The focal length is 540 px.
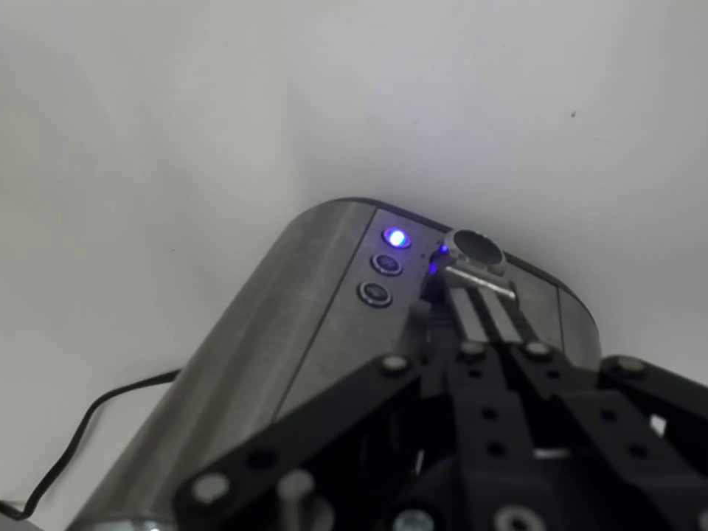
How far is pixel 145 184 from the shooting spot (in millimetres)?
277

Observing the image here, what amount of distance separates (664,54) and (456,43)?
76 millimetres

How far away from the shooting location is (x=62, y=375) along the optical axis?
0.359 m

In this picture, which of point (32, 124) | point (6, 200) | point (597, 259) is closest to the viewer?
point (597, 259)

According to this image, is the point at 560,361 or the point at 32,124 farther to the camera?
the point at 32,124

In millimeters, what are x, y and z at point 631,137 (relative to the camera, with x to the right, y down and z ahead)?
(109, -50, 209)

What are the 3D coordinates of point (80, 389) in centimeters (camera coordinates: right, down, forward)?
(-17.8, 8.1, 36.0)

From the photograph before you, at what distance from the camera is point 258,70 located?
23.7 cm

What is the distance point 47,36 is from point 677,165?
0.281 m

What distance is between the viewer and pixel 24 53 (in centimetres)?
26.4

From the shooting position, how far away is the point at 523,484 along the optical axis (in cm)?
7.7

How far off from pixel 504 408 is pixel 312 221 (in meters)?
0.133

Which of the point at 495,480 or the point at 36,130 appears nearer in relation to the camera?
the point at 495,480

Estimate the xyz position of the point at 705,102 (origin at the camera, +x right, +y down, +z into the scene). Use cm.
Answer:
(13.1, -6.0, 19.7)

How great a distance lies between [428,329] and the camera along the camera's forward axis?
174 mm

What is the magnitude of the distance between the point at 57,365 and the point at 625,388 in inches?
13.77

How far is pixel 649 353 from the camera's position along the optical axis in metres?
0.245

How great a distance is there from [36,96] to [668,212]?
296mm

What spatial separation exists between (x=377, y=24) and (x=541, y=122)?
0.076 m

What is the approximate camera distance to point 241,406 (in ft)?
0.449

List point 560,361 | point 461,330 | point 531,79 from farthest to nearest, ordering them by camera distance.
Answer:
point 531,79
point 461,330
point 560,361

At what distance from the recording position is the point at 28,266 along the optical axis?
12.80 inches

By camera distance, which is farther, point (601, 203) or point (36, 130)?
point (36, 130)
